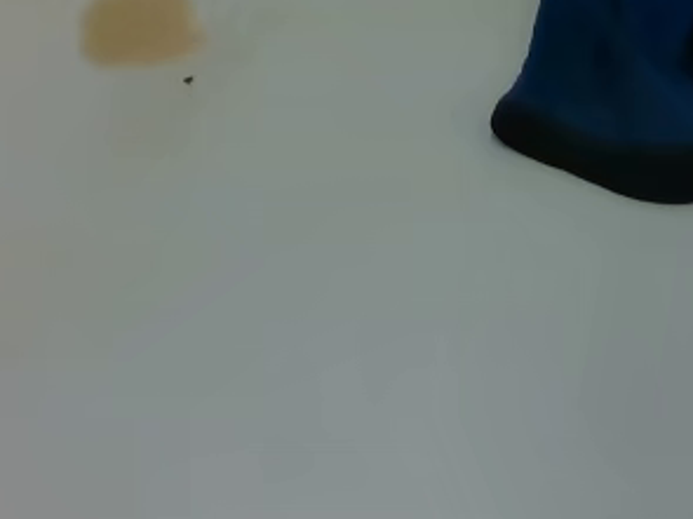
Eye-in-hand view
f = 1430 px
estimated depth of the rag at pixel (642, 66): 22.5 inches.
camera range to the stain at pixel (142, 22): 24.5 inches.
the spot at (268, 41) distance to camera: 24.1 inches.
